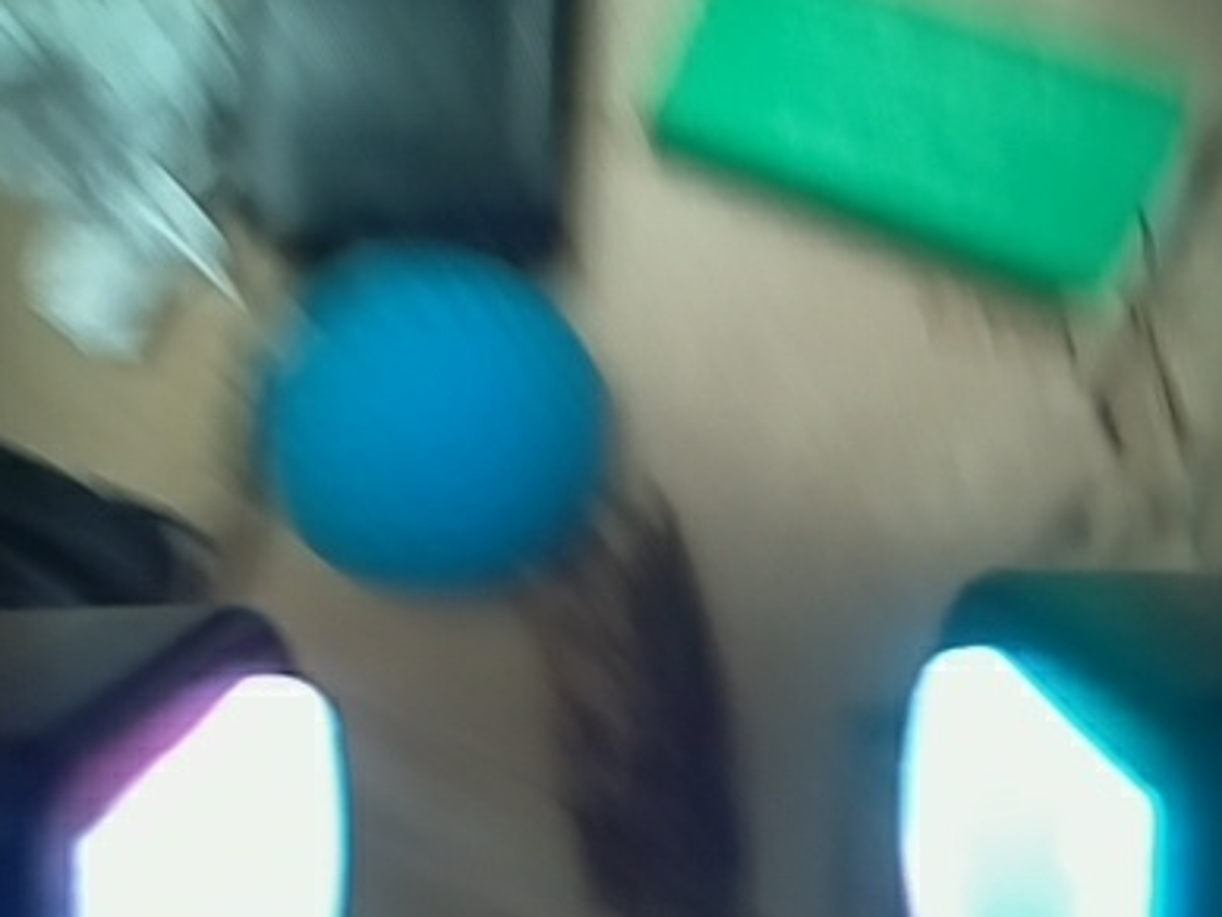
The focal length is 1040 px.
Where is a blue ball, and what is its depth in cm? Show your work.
Position in the image: (433, 411)
Endpoints: (262, 417), (609, 417)
Size in pixels = 609 - 262 = 347 px
Real size ~ 3.9 cm
Distance = focal length * real size / size in pixels = 1040 * 3.9 / 347 = 11.7 cm
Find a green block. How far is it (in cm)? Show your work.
Position in the image: (949, 121)
Endpoints: (697, 24), (1161, 202)
Size in pixels = sqrt((1161 - 697)**2 + (202 - 24)**2) = 497 px
Real size ~ 5.9 cm
Distance = focal length * real size / size in pixels = 1040 * 5.9 / 497 = 12.3 cm
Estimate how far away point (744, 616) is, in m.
0.14
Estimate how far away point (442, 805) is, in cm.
14.1
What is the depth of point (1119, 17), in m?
0.13
